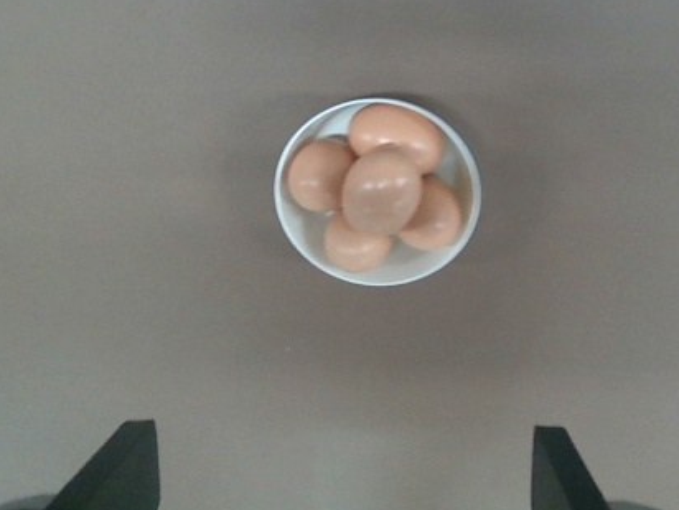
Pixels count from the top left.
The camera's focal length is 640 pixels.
- Is the top egg at x=381, y=187 in front of the point at x=257, y=431, as seen from the camera? True or false?
- true
- Is the point at x=220, y=497 or the point at x=549, y=58 the nearer one?
- the point at x=549, y=58
- Looking at this photo, what's the depth of the point at x=444, y=86?
- approx. 38.6 cm
- Depth estimate for the point at x=496, y=63, please.
- approx. 37.5 cm
